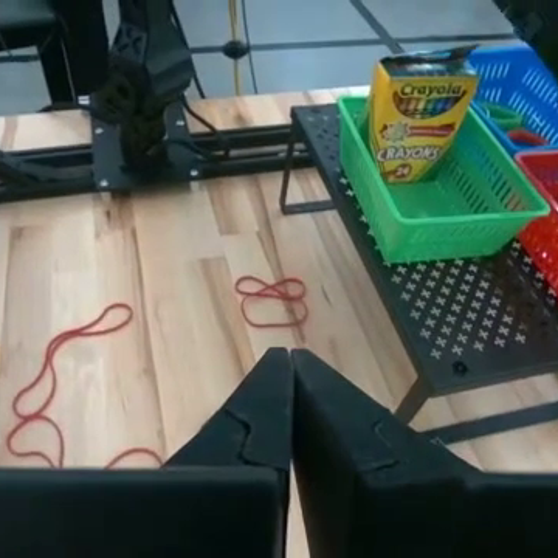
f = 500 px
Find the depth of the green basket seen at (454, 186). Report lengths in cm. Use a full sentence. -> The green basket seen at (454, 186) sits 42.1 centimeters from the camera.
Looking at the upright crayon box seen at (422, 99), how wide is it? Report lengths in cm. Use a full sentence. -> To fit around the upright crayon box seen at (422, 99), the fingers should spread 7.3 centimeters.
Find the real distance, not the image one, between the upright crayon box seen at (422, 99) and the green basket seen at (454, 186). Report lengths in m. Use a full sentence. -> The green basket seen at (454, 186) lies at a distance from the upright crayon box seen at (422, 99) of about 0.088 meters.
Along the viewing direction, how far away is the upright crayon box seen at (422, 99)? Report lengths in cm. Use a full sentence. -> The upright crayon box seen at (422, 99) lies at roughly 37.0 centimeters from the camera.
